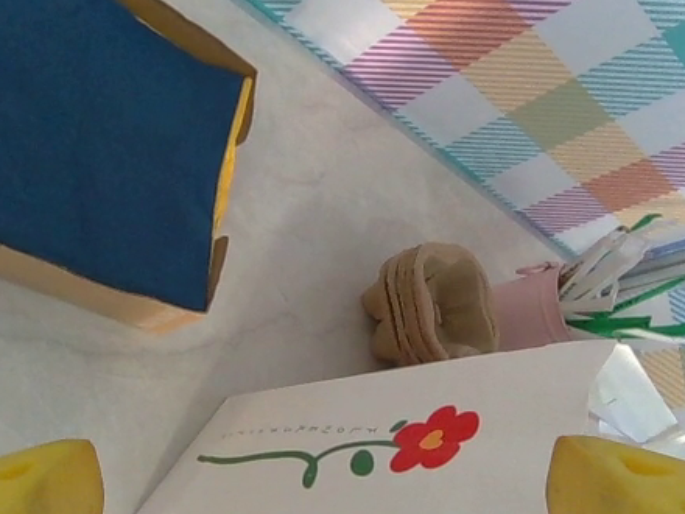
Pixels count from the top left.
Prompt: What's the depth of point (316, 137) in this frame?
(1) 29.0 centimetres
(2) 58.2 centimetres
Response: (2)

Prompt: Less than 50 centimetres from the camera: is that where point (55, 0) is?
(1) Yes
(2) No
Response: (1)

Prompt: Point (394, 197) is how far from the camera?
(1) 139.0 centimetres
(2) 29.7 centimetres
(3) 64.3 centimetres
(4) 300.6 centimetres
Response: (3)

Prompt: For this image, determine the depth of point (366, 21).
(1) 32.0 centimetres
(2) 60.7 centimetres
Response: (2)

